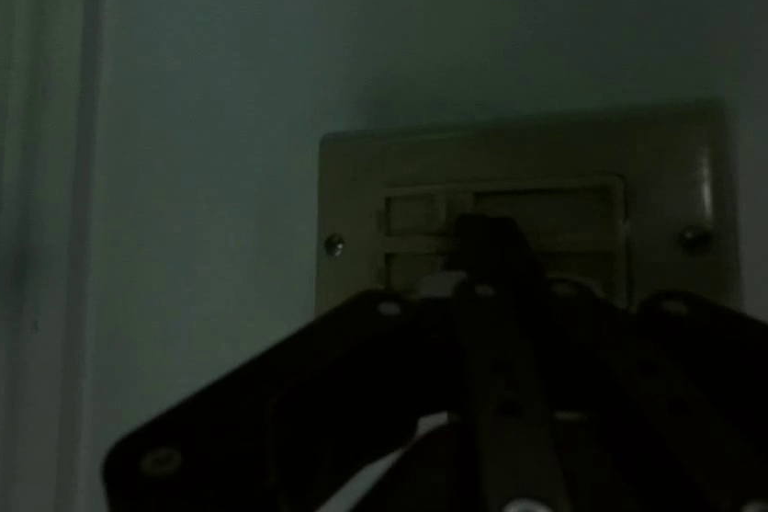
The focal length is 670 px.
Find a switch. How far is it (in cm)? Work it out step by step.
Location: (394, 162)
Edges: (317, 212), (735, 203)
Apparent size = √((735 - 317)² + (212 - 203)²) = 418 px
Physical size ≈ 11.0 cm
Distance from the camera = focal length × physical size / apparent size = 670 × 11.0 / 418 = 17.6 cm
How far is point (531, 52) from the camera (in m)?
0.228
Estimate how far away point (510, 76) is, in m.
0.230
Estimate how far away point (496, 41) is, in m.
0.234
